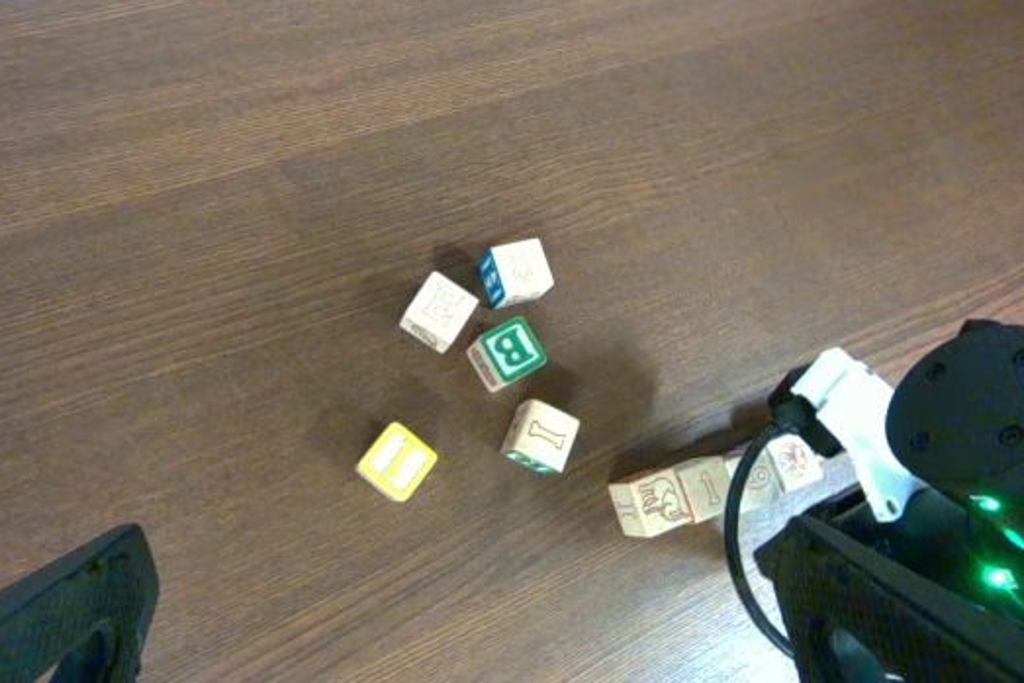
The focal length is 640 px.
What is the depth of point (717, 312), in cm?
42.3
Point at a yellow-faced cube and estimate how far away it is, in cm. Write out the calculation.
Pixel: (396, 464)
Opposite edges: (377, 488), (416, 437)
Apparent size = sqrt((416 - 377)^2 + (488 - 437)^2) = 64 px
Physical size ≈ 3.2 cm
Distance = focal length * physical size / apparent size = 640 * 3.2 / 64 = 32.0 cm
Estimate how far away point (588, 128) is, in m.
0.44
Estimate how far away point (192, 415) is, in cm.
33.4
